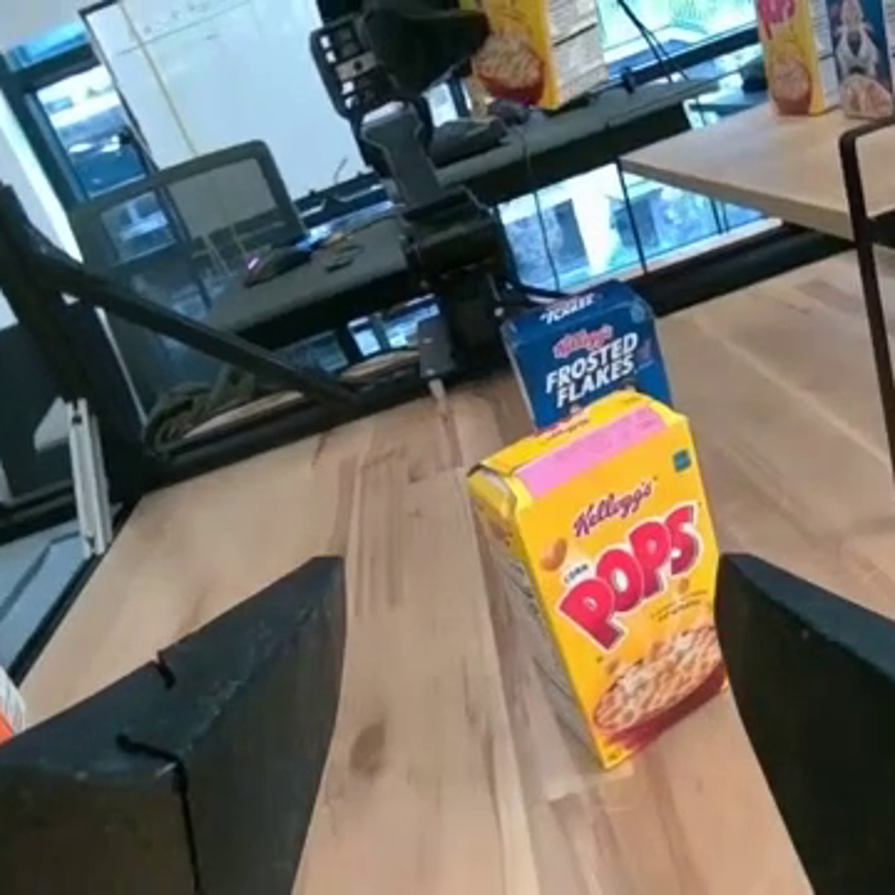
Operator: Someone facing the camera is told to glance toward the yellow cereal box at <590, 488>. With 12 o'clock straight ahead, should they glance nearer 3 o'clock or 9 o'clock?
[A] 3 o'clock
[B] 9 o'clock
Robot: B
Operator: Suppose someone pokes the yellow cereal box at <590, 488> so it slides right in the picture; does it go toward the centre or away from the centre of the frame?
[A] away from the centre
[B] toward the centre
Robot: A
